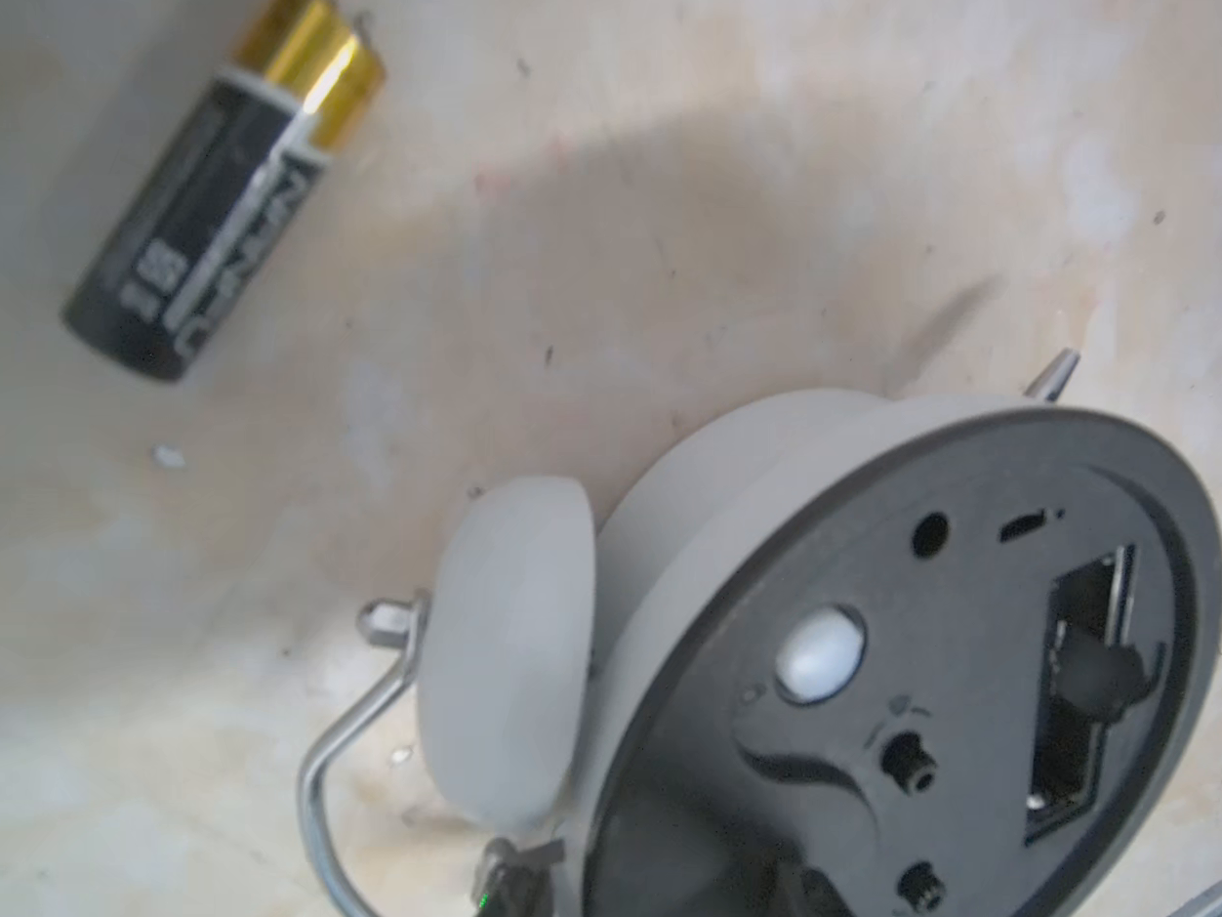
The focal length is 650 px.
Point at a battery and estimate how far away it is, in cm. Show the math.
Location: (245, 159)
Edge pixels: (112, 357), (341, 17)
Span in the image = sqrt((341 - 112)^2 + (357 - 17)^2) = 410 px
Real span: about 4.7 cm
Depth = focal length * real span / span in the image = 650 * 4.7 / 410 = 7.5 cm
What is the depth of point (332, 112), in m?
0.079
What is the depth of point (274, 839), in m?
0.122
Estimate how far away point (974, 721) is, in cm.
9.8
